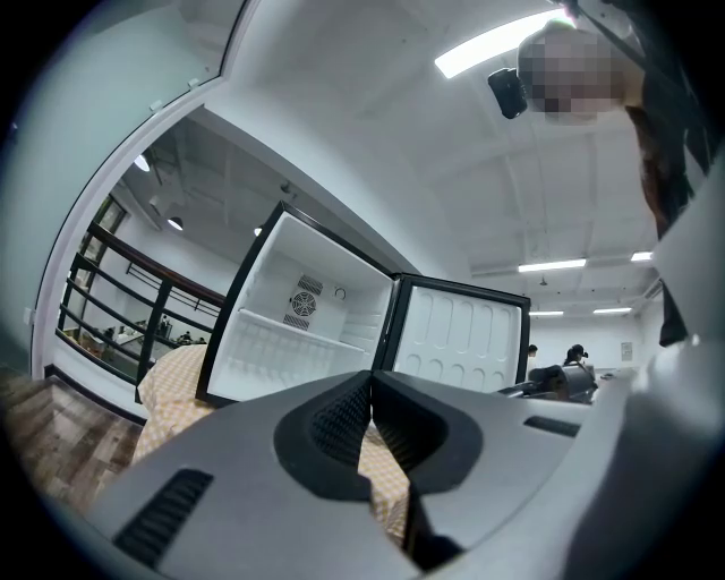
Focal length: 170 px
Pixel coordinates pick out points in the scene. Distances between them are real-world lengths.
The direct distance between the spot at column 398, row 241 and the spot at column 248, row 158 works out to 8 ft.
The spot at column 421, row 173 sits 8 ft from the camera.
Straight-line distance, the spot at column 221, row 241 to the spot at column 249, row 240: 2 ft.
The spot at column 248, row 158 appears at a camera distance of 6 ft.
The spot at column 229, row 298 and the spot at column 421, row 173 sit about 10 ft from each other.
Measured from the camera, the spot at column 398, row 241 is 7 ft away.
